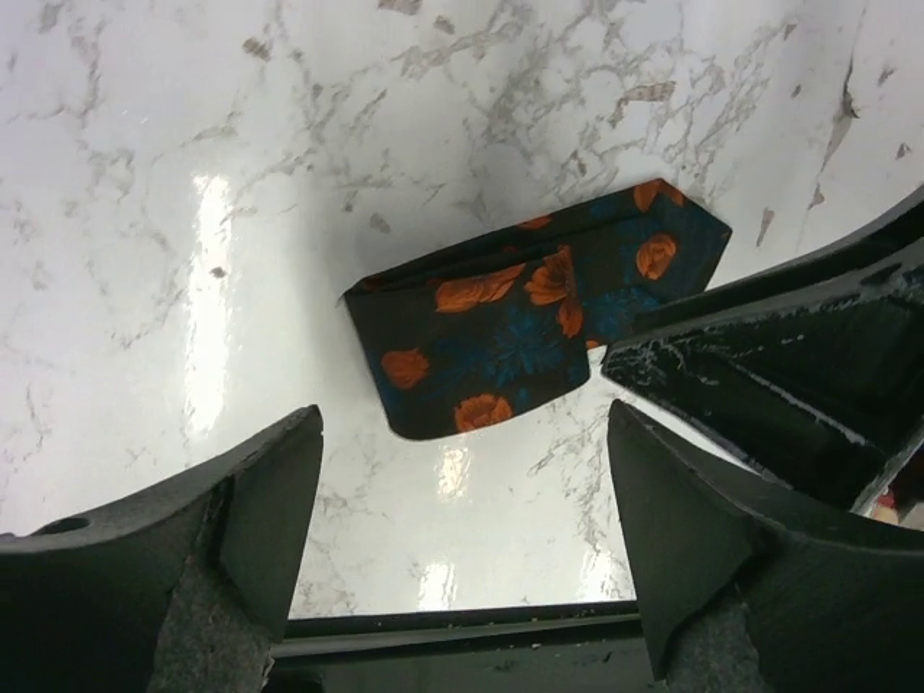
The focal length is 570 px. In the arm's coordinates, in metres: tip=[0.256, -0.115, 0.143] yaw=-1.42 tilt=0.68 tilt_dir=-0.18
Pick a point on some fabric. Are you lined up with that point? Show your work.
Fabric: pixel (480, 331)
Spot straight below the gripper: (412, 346)
Gap right in the image ~ 0.026 m
Gap up in the image ~ 0.006 m
Image right, in the arm's axes = (cos(yaw), sin(yaw)) = (cos(-1.42), sin(-1.42)) = (0.150, -0.989)
Image up, in the arm's axes = (-sin(yaw), cos(yaw)) = (0.989, 0.150)
Move = gap right * image right + gap up * image up = 0.026 * (0.150, -0.989) + 0.006 * (0.989, 0.150) = (0.010, -0.025) m
New position = tip + move = (0.256, -0.115) + (0.010, -0.025) = (0.266, -0.140) m
Length of the move = sqrt(0.010**2 + (-0.025)**2) = 0.027 m
Lined up (within 0.02 m)? 0.027 >= 0.02, so no
